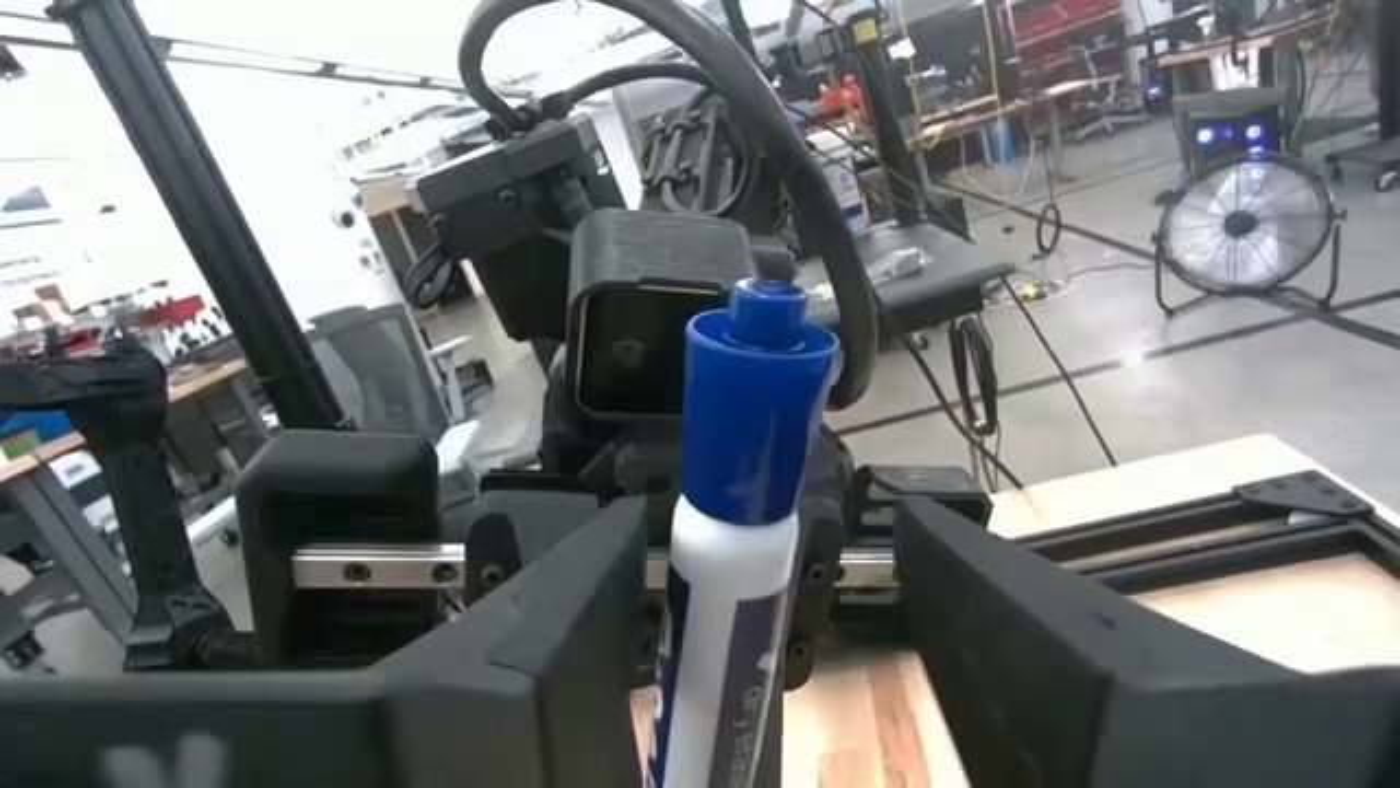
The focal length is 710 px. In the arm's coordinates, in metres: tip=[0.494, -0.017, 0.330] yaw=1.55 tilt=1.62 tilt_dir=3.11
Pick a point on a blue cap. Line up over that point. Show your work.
Blue cap: at (755, 406)
Where the gripper would land: (770, 518)
Gap right in the picture: about 0.002 m
Gap up in the picture: about -0.013 m, after correcting for the viewing angle (in raw pixels, the point is above the landing spot)
Picture right, in the arm's axes = (cos(yaw), sin(yaw)) = (cos(1.55), sin(1.55)) = (0.021, 1.000)
Picture up, in the arm's axes = (-sin(yaw), cos(yaw)) = (-1.000, 0.021)
Move = gap right * picture right + gap up * picture up = 0.002 * (0.021, 1.000) + (-0.013) * (-1.000, 0.021) = (0.013, 0.002) m
Goal = tip + move = (0.494, -0.017) + (0.013, 0.002) = (0.507, -0.015) m
Distance to move = sqrt(0.013^2 + 0.002^2) = 0.013 m
Lined up already (within 0.02 m)? 0.013 < 0.02, so yes
